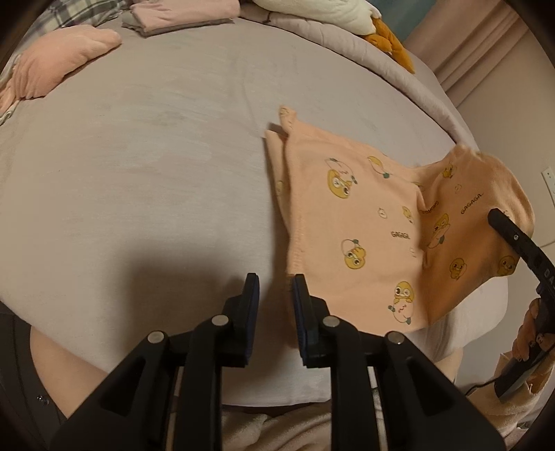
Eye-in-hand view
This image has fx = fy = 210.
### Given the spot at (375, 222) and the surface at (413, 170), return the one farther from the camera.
The surface at (413, 170).

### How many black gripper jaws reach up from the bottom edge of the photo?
There are two black gripper jaws reaching up from the bottom edge.

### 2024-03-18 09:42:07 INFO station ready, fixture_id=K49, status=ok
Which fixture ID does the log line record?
The log line records fixture ID K49.

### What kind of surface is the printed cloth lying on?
A pale, fabric-like flat surface

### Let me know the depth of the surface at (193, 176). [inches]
6.8 inches.

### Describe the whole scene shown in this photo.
A peach-coloured cloth with small yellow cartoon prints lies partly folded on a pale, flat surface, and a black gripper at the right holds up one end of it. Two dark gripper jaws rise from the bottom of the view. More soft fabric items, in pink, white and orange, sit along the far edge.

